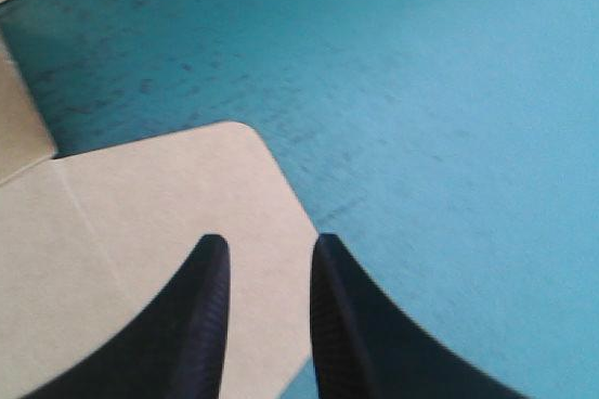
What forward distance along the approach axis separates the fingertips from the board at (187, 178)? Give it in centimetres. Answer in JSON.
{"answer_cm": 16.7}
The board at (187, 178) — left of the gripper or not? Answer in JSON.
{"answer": true}
